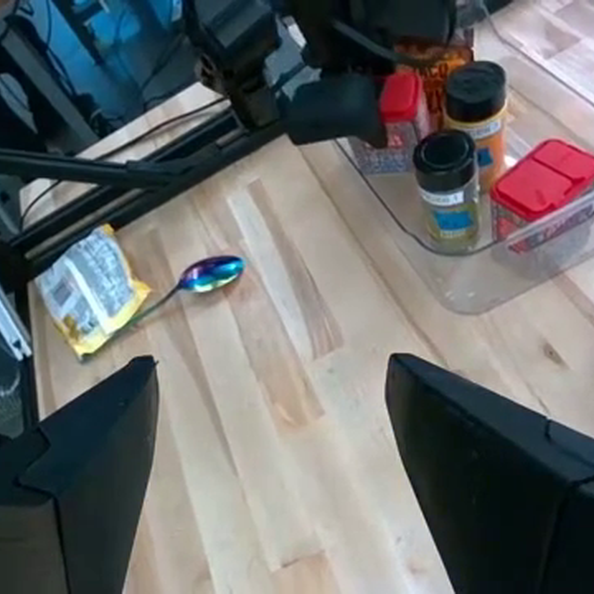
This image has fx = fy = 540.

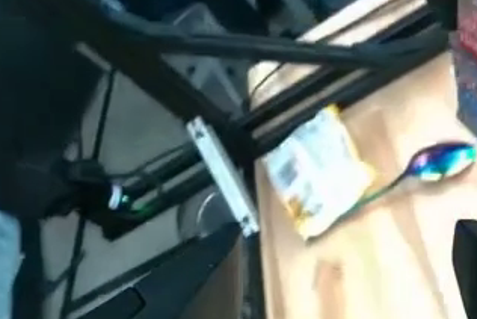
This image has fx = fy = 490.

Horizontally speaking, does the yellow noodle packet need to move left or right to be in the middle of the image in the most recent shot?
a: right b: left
b: left

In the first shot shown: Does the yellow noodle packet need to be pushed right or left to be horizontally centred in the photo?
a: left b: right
b: right

